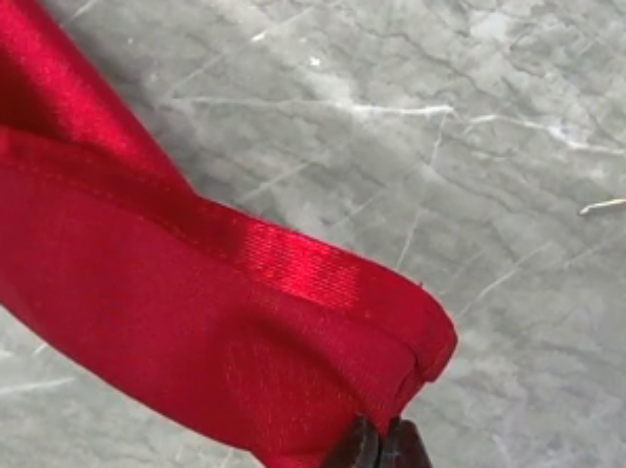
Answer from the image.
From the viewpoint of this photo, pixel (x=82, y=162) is 237 millimeters away.
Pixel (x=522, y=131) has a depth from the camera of 273 millimeters.
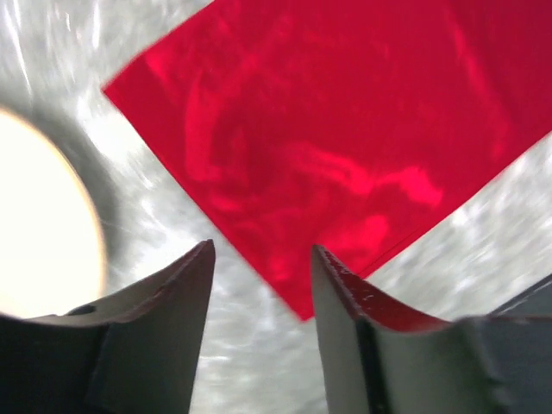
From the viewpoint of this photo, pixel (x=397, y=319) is 69 millimeters away.
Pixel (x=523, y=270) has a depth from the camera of 334 millimeters.
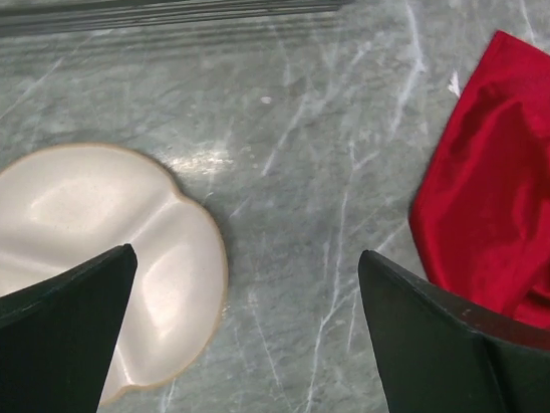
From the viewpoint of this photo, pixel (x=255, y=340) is 362 millimeters away.
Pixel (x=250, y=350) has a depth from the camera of 362 millimeters.
